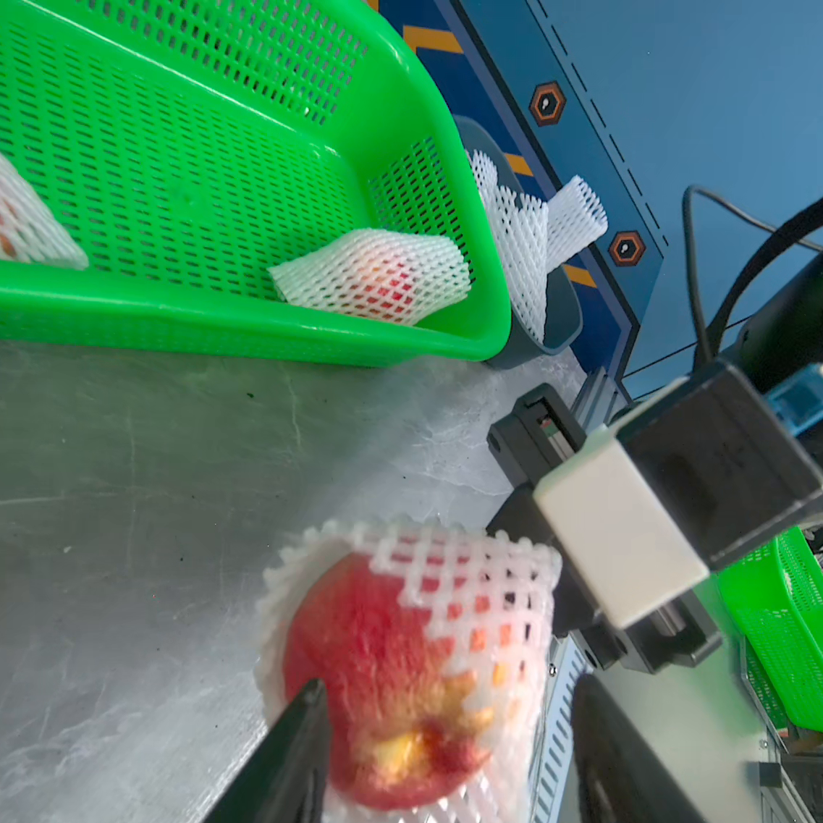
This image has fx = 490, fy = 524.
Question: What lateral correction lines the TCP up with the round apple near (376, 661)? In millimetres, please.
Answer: Left by 17 mm

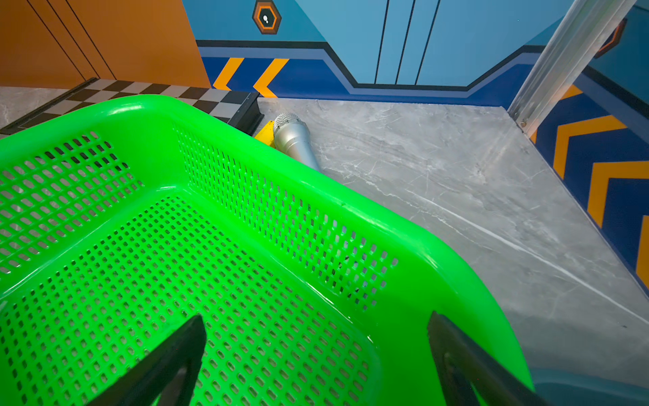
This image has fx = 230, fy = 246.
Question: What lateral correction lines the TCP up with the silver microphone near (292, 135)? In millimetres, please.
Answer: Left by 34 mm

